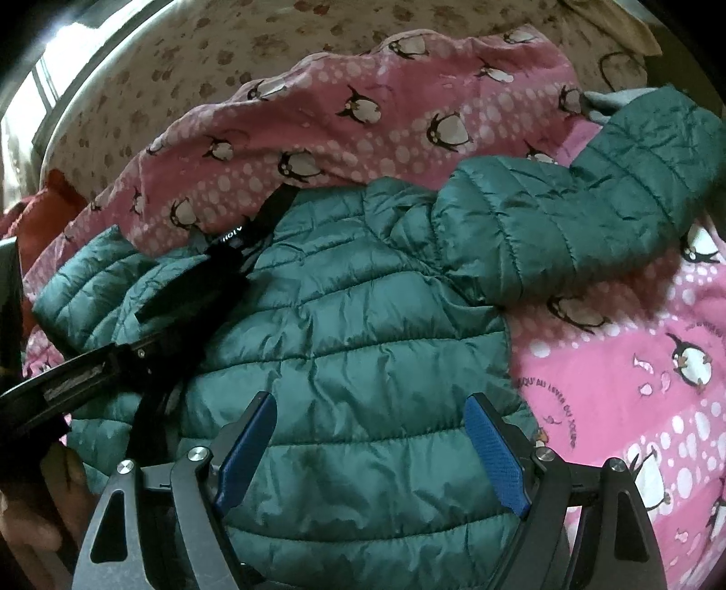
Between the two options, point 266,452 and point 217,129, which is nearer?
point 266,452

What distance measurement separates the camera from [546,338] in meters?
0.15

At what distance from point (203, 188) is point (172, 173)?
0.06m

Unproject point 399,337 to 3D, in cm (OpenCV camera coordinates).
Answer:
(1.8, 0.8, 14.7)

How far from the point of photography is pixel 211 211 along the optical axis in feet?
1.05

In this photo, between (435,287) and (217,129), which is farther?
(217,129)

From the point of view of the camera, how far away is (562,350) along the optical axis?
146 mm

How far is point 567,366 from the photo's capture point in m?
0.14

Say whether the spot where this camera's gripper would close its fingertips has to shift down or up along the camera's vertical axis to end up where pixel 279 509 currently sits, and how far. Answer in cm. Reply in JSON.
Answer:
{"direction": "down", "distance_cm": 5.0}

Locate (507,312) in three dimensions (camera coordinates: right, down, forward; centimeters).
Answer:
(9.6, -0.6, 17.3)

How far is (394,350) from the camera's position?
5.57 inches

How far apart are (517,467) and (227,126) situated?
1.315ft

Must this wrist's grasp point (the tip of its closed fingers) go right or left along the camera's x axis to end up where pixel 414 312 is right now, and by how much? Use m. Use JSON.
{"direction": "right", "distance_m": 0.026}

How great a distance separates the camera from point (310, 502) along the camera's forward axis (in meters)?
0.10

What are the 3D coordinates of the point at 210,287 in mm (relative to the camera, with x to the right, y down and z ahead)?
(-113, -25, 181)

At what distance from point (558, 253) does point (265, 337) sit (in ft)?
0.62

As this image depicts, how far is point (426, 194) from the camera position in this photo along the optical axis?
251mm

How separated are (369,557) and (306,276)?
0.18 meters

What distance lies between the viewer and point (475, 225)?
15.2 centimetres

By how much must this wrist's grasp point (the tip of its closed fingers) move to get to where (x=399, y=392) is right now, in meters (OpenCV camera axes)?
(0.015, -0.003, 0.000)

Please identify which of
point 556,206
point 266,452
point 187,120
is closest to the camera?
point 266,452

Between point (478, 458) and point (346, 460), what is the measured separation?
0.189 feet

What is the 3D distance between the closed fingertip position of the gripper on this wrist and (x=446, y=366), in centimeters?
4.1

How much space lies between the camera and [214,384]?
15.3 centimetres

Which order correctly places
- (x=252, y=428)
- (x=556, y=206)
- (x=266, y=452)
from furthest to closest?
(x=556, y=206)
(x=266, y=452)
(x=252, y=428)

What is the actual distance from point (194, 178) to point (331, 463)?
1.266ft

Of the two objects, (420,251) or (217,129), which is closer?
(420,251)
